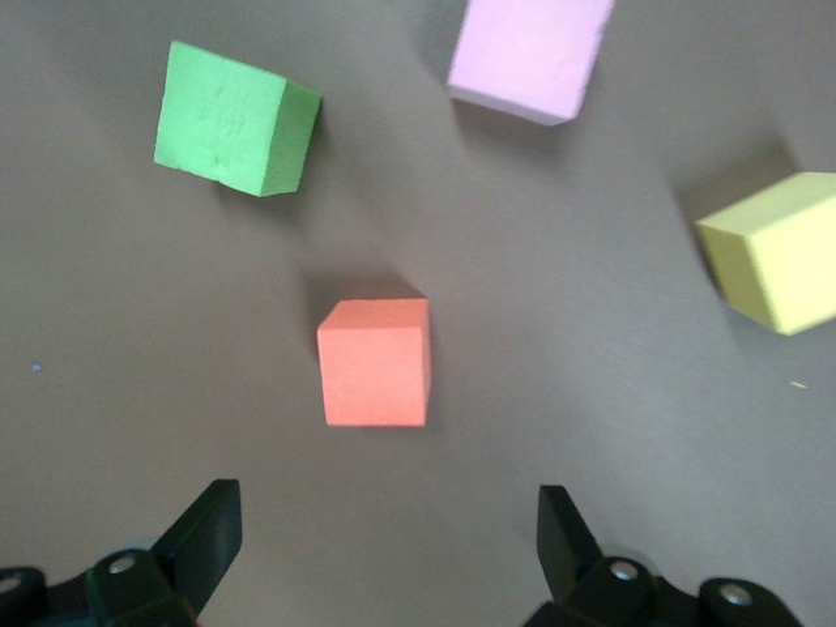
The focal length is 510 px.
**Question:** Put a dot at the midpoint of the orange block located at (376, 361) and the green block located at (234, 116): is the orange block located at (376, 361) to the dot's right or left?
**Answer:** Right

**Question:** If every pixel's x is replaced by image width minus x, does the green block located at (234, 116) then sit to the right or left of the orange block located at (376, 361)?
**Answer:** Right

